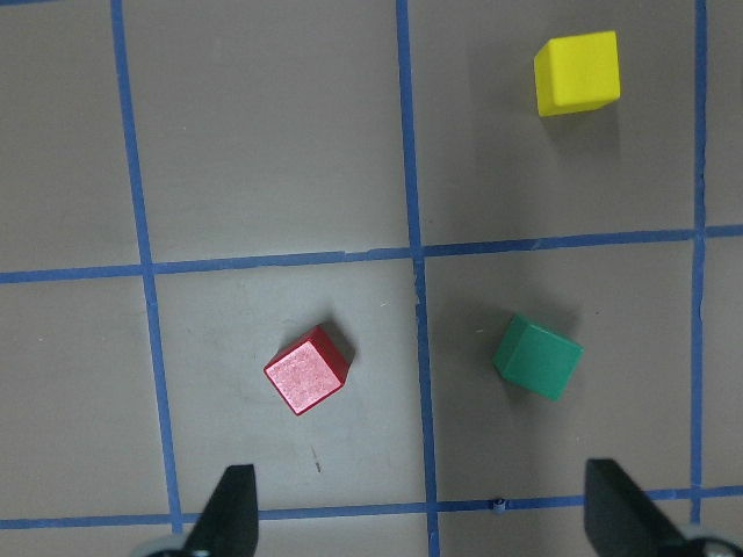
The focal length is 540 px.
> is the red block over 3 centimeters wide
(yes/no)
Yes.
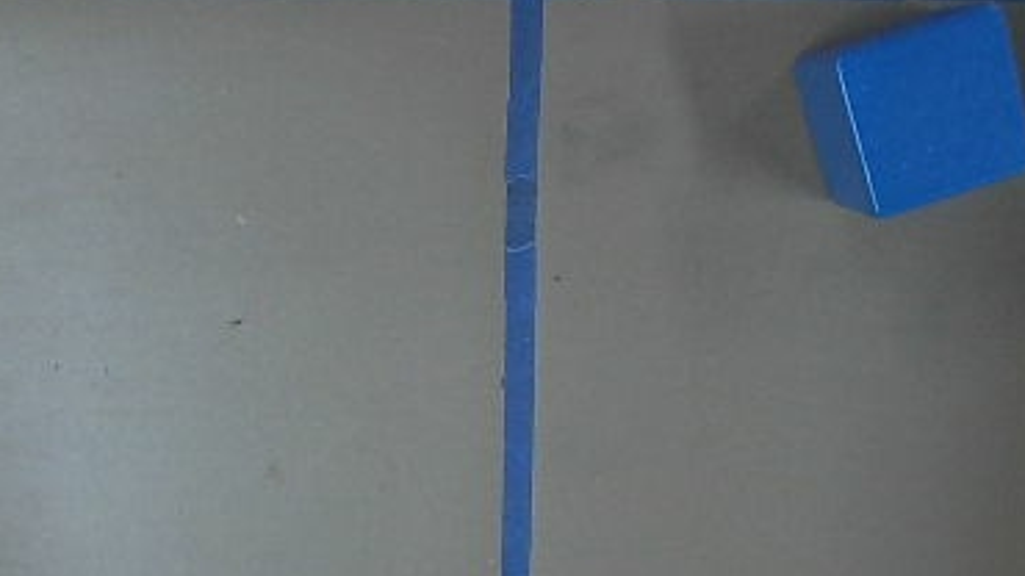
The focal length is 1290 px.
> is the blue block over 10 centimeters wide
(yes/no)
No.
